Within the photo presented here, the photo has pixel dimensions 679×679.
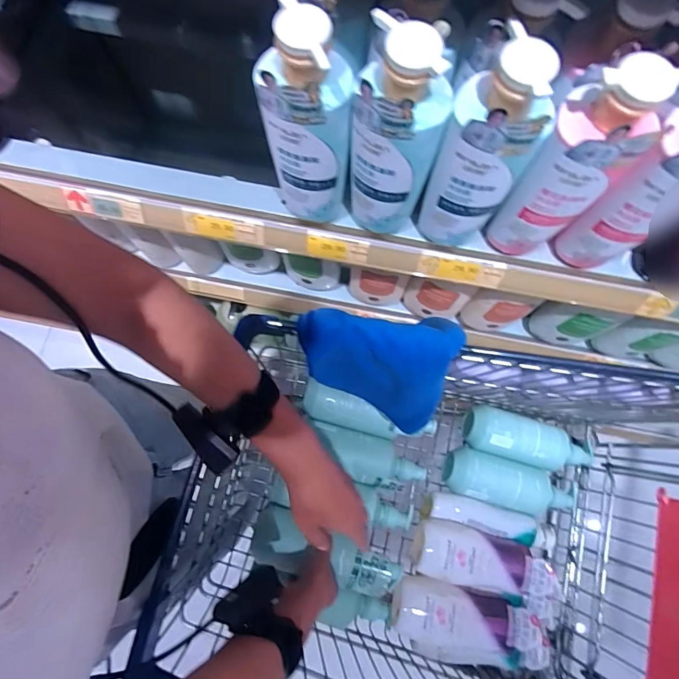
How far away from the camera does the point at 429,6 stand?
0.335m

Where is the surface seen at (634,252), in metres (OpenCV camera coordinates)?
(0.372, -0.109, 0.522)

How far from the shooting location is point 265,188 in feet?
1.812

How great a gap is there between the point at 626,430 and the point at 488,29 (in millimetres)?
677

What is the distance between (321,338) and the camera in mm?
452

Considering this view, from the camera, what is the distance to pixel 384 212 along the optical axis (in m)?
0.466

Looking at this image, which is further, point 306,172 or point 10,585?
point 306,172

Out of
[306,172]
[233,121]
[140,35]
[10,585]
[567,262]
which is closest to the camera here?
[10,585]

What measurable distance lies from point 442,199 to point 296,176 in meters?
0.154

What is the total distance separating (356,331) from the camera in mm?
439

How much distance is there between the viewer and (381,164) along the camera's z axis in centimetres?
38.7

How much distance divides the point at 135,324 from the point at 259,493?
1.643 feet

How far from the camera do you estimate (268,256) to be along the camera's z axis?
76.4 cm

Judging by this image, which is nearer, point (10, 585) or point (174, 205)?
point (10, 585)

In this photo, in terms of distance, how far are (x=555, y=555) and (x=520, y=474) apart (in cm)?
20.1

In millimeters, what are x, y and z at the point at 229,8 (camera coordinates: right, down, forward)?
(-162, -488, 611)

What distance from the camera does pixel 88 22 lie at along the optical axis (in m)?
0.647

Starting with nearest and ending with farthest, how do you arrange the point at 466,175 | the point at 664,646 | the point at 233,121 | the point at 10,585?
the point at 10,585 < the point at 466,175 < the point at 664,646 < the point at 233,121

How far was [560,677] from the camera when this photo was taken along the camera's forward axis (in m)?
0.694

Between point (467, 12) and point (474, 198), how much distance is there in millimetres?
160

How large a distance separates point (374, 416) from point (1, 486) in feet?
1.852

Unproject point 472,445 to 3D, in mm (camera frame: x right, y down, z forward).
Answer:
(233, 186, 726)

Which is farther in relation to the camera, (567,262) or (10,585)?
(567,262)
